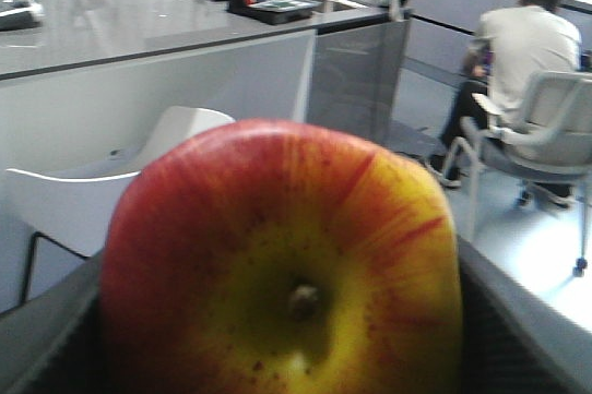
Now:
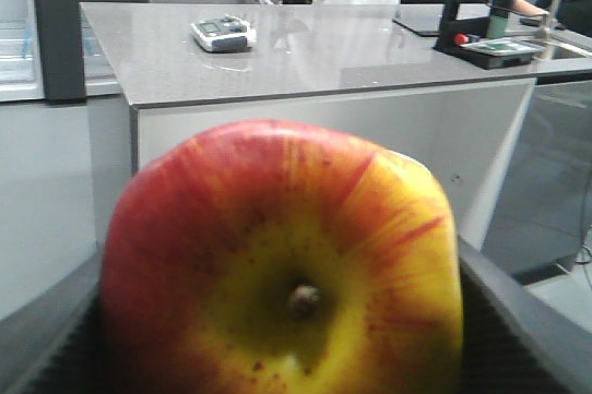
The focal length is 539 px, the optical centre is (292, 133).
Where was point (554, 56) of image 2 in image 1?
[331, 10]
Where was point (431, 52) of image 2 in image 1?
[225, 14]
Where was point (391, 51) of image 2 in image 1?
[188, 16]
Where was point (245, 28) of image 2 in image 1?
[28, 3]
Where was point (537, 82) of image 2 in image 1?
[318, 32]
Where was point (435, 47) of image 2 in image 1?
[228, 9]
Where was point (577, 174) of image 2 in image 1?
[364, 109]
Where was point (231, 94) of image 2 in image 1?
[21, 68]
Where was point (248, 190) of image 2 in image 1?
moved
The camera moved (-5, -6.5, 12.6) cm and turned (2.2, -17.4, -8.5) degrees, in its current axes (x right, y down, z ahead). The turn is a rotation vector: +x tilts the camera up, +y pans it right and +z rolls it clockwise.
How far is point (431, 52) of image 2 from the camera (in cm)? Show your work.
Match in image 1: (225, 14)
Lens distortion: small
With the camera's turn undone = (225, 14) rotated by (-2.2, 17.4, 8.5) degrees = (406, 38)
Disparity in x = 406 − 431 = -25 px
Pixels from centre = 406 − 292 = 114 px
Depth = (focal length × move right − pixels from centre × move ahead) / disparity = (539 × (-5) − 114 × 12.6) / (-25) = (-2695 − 1436.4) / (-25) = -4131.4 / (-25) = 165.3 cm
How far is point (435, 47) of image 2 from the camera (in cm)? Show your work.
Match in image 1: (228, 9)
Lens distortion: small
With the camera's turn undone = (228, 9) rotated by (-2.2, 17.4, 8.5) degrees = (410, 33)
Disparity in x = 410 − 435 = -25 px
Pixels from centre = 410 − 292 = 118 px
Depth = (focal length × move right − pixels from centre × move ahead) / disparity = (539 × (-5) − 118 × 12.6) / (-25) = (-2695 − 1486.8) / (-25) = -4181.8 / (-25) = 167.3 cm
